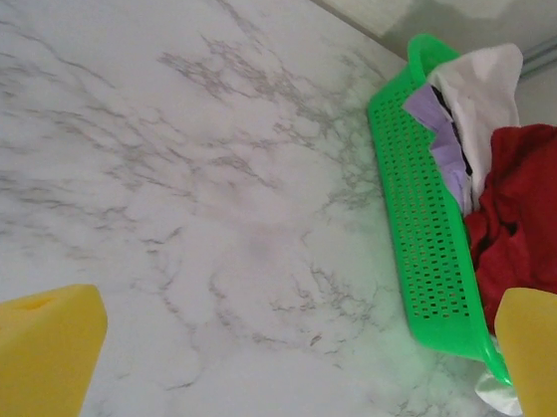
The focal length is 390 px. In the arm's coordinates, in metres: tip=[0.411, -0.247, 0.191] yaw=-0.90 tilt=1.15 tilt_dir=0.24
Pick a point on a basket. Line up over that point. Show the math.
Basket: pixel (422, 228)
Going straight down, the gripper lands at: (83, 342)
Error right in the image ≈ 0.275 m
Error up in the image ≈ 0.121 m
Image right, in the arm's axes = (cos(yaw), sin(yaw)) = (cos(-0.90), sin(-0.90)) = (0.622, -0.783)
Image up, in the arm's axes = (-sin(yaw), cos(yaw)) = (0.783, 0.622)
Move = error right × image right + error up × image up = 0.275 × (0.622, -0.783) + 0.121 × (0.783, 0.622) = (0.266, -0.140) m
New position = tip + move = (0.411, -0.247) + (0.266, -0.140) = (0.677, -0.387) m
Length of the move = √(0.266² + (-0.140)²) = 0.301 m
Lined up before the move (within 0.02 m)? 0.301 ≥ 0.02, so no
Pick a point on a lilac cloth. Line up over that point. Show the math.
Lilac cloth: pixel (442, 138)
Going straight down, the gripper lands at: (83, 342)
Error right in the image ≈ 0.242 m
Error up in the image ≈ 0.189 m
Image right, in the arm's axes = (cos(yaw), sin(yaw)) = (cos(-0.90), sin(-0.90)) = (0.622, -0.783)
Image up, in the arm's axes = (-sin(yaw), cos(yaw)) = (0.783, 0.622)
Move = error right × image right + error up × image up = 0.242 × (0.622, -0.783) + 0.189 × (0.783, 0.622) = (0.299, -0.072) m
New position = tip + move = (0.411, -0.247) + (0.299, -0.072) = (0.710, -0.319) m
Length of the move = √(0.299² + (-0.072)²) = 0.308 m
Lined up before the move (within 0.02 m)? 0.308 ≥ 0.02, so no
